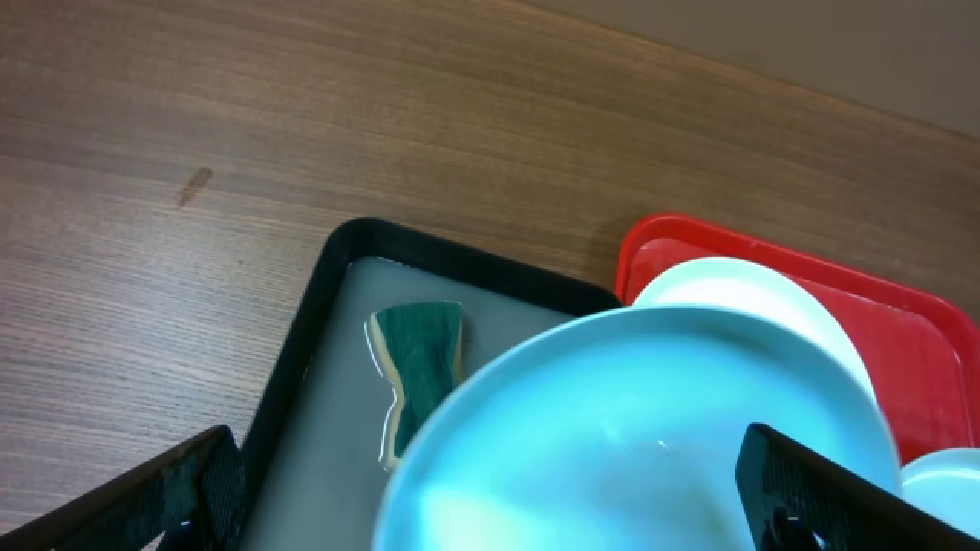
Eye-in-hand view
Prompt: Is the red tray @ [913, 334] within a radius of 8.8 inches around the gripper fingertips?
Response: no

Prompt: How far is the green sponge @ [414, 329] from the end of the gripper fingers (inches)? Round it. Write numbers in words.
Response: eight inches

